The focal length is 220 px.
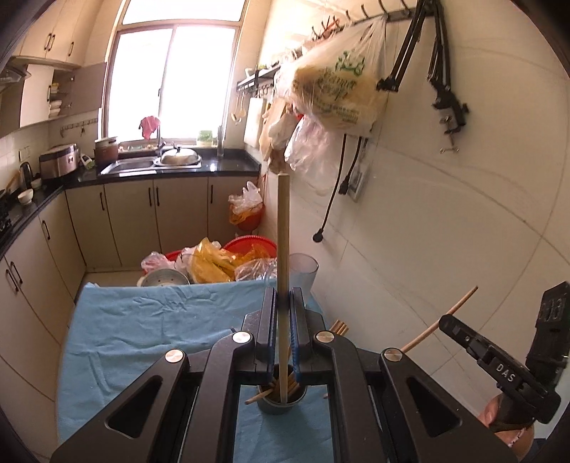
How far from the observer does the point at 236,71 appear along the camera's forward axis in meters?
1.385

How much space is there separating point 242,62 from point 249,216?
52.33 inches

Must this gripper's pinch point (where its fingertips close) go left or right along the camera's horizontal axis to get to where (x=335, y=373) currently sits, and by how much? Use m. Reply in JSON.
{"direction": "right", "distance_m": 0.017}

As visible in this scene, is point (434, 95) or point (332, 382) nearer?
point (332, 382)

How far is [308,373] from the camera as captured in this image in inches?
2.54

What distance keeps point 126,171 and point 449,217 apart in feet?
5.332

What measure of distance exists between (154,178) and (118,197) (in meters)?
0.286

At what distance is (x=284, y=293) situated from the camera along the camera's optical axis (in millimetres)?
119

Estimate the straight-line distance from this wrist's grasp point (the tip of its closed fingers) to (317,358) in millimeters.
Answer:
61

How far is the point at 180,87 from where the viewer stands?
4.414ft

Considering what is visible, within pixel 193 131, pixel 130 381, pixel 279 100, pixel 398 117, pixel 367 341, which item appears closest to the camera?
pixel 130 381

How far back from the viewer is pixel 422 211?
1.299 ft

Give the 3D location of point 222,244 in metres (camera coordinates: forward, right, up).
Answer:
(1.589, -0.453, -0.048)

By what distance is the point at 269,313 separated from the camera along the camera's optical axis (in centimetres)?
9.6

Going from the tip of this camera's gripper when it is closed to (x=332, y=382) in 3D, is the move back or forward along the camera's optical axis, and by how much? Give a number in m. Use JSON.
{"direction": "back", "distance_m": 0.068}

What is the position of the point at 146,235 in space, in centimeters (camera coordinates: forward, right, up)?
(132.5, -95.7, 1.5)

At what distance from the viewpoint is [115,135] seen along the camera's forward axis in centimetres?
132.1

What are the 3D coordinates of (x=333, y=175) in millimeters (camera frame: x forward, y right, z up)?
(638, 155, 191)

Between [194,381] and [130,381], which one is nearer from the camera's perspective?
[194,381]

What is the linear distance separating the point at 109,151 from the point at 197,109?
31.64 inches

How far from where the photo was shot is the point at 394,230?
0.472m

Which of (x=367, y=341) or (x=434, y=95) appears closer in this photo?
(x=434, y=95)

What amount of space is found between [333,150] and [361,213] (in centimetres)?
21.1

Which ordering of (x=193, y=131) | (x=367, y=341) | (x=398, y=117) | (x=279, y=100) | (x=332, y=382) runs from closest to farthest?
(x=332, y=382) < (x=398, y=117) < (x=367, y=341) < (x=279, y=100) < (x=193, y=131)

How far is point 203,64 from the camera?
4.276 feet

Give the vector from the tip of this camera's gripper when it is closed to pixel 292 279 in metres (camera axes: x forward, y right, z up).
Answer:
(0.378, 0.022, -0.064)

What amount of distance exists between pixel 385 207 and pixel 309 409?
49.0cm
